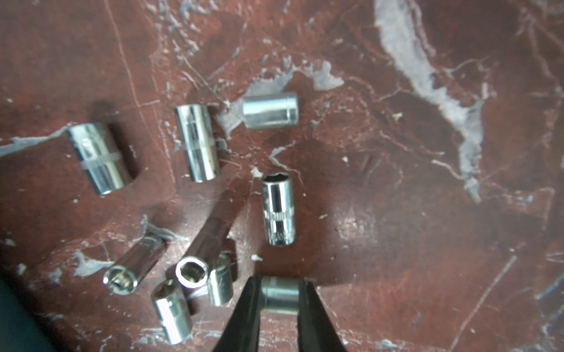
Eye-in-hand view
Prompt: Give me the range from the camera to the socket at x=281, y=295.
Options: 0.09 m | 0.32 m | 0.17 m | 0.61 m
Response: 0.09 m

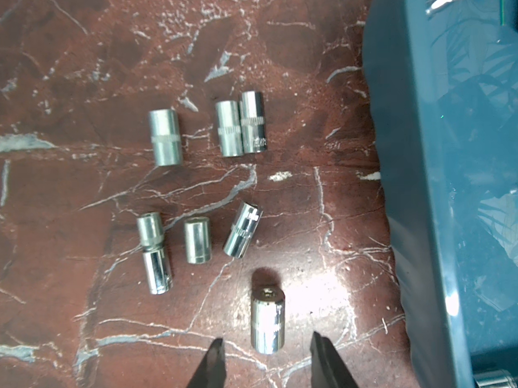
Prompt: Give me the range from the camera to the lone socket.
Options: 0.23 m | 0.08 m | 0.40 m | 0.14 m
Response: 0.14 m

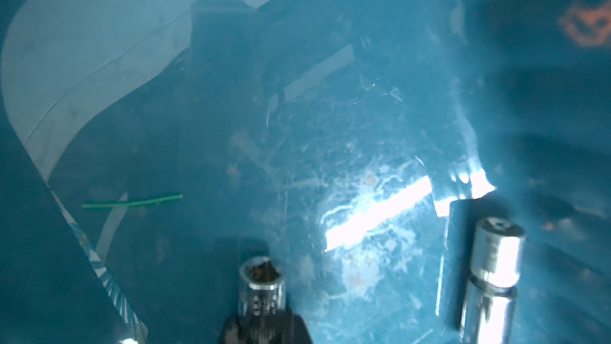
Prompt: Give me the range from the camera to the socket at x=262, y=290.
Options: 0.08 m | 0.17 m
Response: 0.08 m

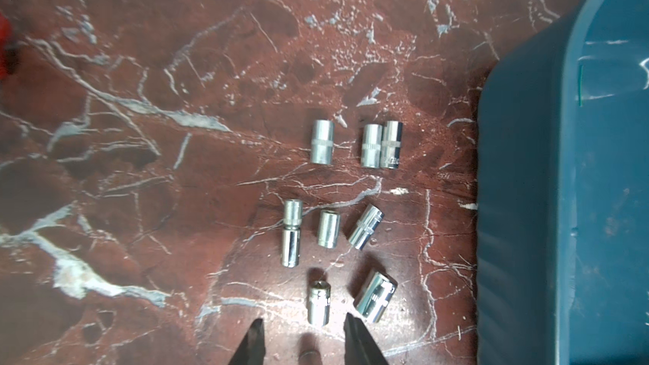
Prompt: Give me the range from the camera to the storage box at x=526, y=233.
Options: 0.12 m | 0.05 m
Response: 0.12 m

